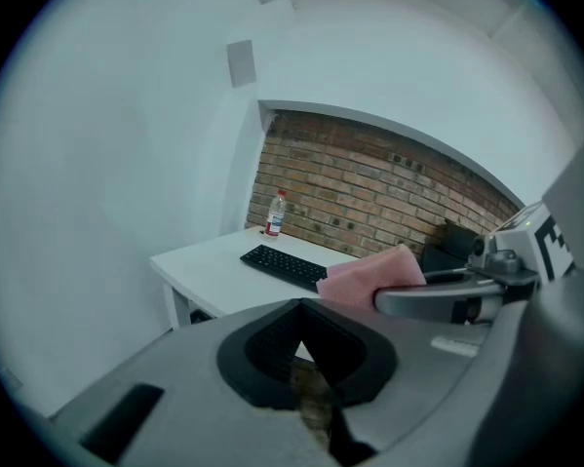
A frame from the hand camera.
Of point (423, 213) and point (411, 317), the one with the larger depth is point (423, 213).
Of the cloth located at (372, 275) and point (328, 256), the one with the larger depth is point (328, 256).
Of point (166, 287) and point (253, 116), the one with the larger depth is point (253, 116).
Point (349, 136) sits 64.6 cm from the camera.
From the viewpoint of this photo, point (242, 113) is 56.6 cm away.
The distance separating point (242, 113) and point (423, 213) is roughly 104.9 cm.
